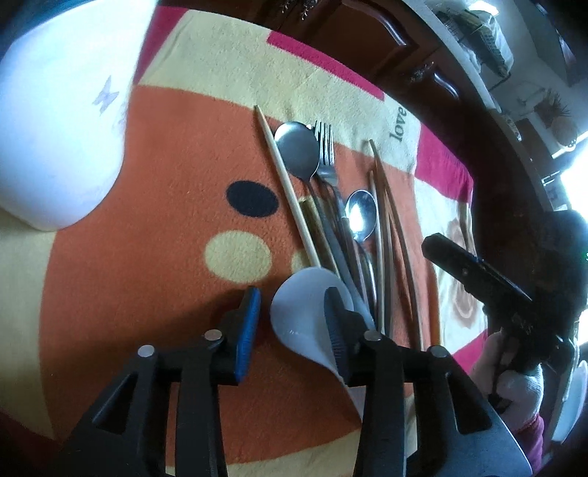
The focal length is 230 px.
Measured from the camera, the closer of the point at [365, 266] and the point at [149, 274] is the point at [149, 274].
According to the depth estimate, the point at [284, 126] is 0.174 m from the camera.
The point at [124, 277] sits 0.094 m from the camera.
